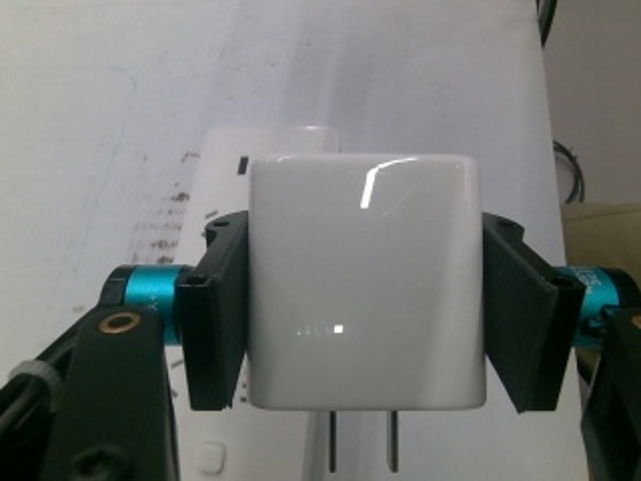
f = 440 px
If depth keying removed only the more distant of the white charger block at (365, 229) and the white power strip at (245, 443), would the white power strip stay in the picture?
no
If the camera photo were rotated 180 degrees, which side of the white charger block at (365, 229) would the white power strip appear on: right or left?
right
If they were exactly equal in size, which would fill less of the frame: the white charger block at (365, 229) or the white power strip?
the white power strip
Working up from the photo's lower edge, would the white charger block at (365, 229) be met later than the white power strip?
yes
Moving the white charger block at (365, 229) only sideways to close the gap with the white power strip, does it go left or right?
left
